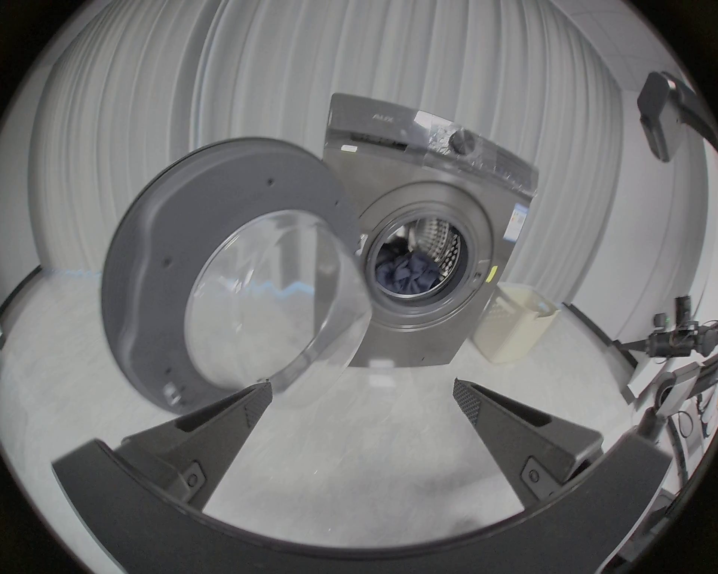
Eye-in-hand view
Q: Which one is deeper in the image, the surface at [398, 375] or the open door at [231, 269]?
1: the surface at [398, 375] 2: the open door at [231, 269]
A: 1
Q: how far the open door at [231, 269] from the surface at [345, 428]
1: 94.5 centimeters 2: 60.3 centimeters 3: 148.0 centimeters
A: 2
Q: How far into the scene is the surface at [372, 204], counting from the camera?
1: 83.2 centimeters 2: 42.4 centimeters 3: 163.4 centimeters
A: 2
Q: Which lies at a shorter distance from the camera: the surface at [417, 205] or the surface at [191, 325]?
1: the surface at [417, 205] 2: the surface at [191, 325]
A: 2
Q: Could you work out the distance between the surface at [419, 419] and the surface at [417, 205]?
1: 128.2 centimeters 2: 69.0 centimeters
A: 2
